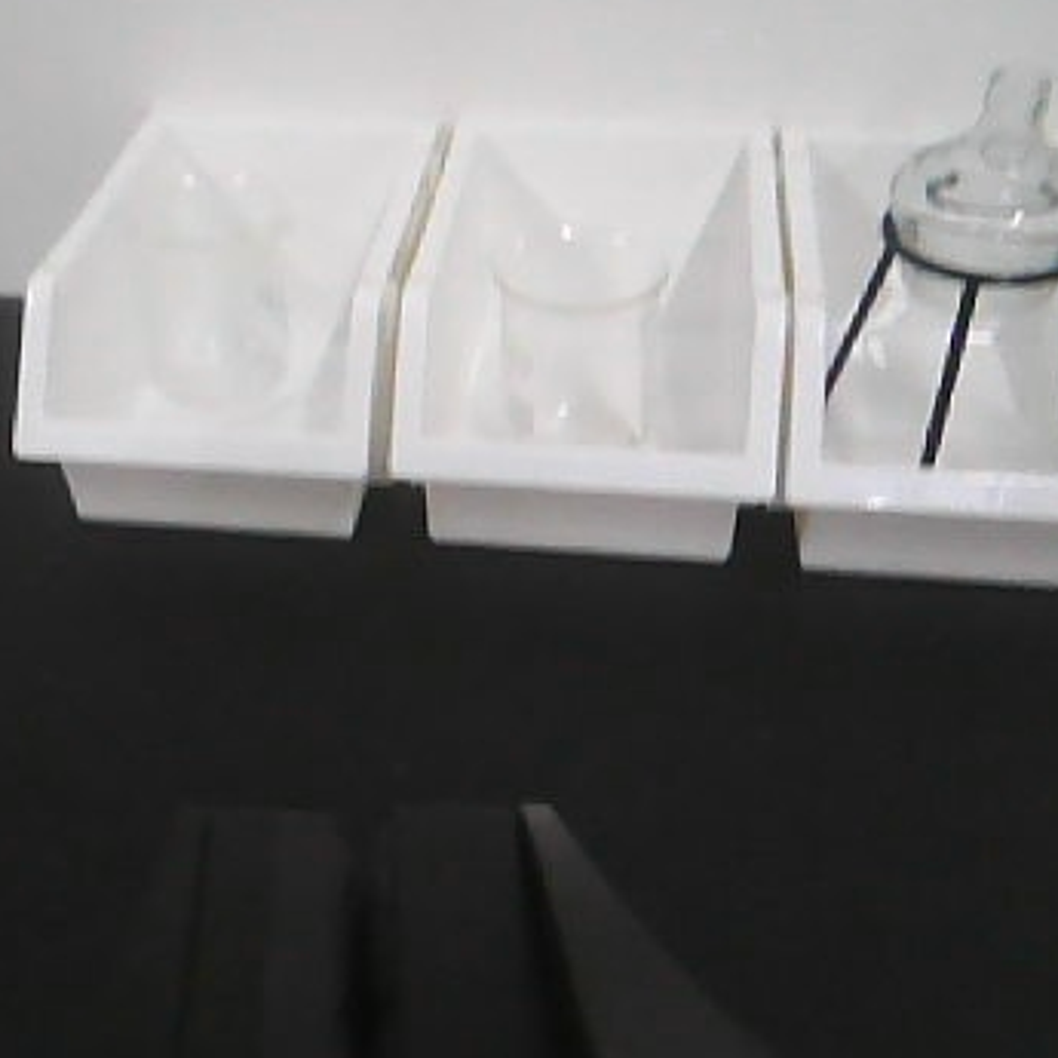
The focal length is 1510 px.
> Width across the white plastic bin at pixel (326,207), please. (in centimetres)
15.6 centimeters
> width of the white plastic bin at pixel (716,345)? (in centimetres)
15.0 centimeters
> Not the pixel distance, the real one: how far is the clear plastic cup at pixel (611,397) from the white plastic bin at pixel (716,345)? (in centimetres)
6.1 centimeters
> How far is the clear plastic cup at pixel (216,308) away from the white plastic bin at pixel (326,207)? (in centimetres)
7.8 centimeters
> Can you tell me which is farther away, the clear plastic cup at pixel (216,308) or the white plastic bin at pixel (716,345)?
The clear plastic cup
